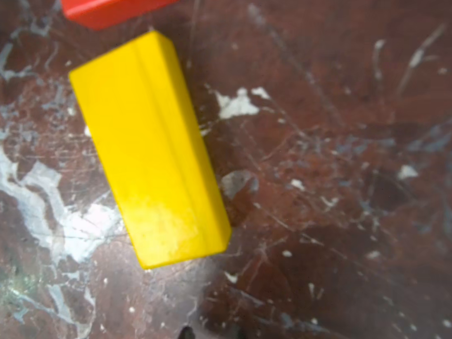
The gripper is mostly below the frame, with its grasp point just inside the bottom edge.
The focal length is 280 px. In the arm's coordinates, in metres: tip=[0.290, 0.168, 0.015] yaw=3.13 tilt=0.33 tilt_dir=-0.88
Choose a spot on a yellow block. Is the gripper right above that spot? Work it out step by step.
Yellow block: at (129, 87)
Going straight down, the gripper lands at: (216, 321)
Gap right in the picture ≈ -0.022 m
Gap up in the picture ≈ 0.077 m
Picture right, in the arm's axes = (cos(yaw), sin(yaw)) = (cos(3.13), sin(3.13)) = (-1.000, 0.012)
Picture up, in the arm's axes = (-sin(yaw), cos(yaw)) = (-0.012, -1.000)
Move = gap right × picture right + gap up × picture up = -0.022 × (-1.000, 0.012) + 0.077 × (-0.012, -1.000) = (0.021, -0.077) m
New position = tip + move = (0.290, 0.168) + (0.021, -0.077) = (0.311, 0.091) m
Distance to move = √(0.021² + (-0.077)²) = 0.080 m
Lined up (within 0.02 m)? 0.080 ≥ 0.02, so no
